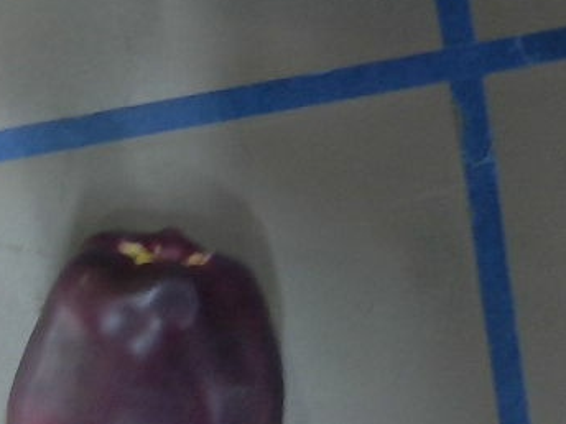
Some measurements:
### Can you tell if the spot at (63, 2) is closer to the camera than the spot at (456, 400)?
Yes

### For this image, determine the depth of the spot at (43, 375).
20.7 cm.

### Under 47 cm from the camera, the spot at (247, 421)?
Yes

### How far is the spot at (331, 59) from me, looking through this camera?
I'd say 21.5 cm.

### So is the spot at (114, 68) further from the camera than 45 cm, would you say?
No

### How distant is the spot at (489, 142) from the spot at (456, 400)?
Straight line: 7.9 cm.

### Camera distance of the spot at (489, 142)?
About 22.7 cm from the camera.

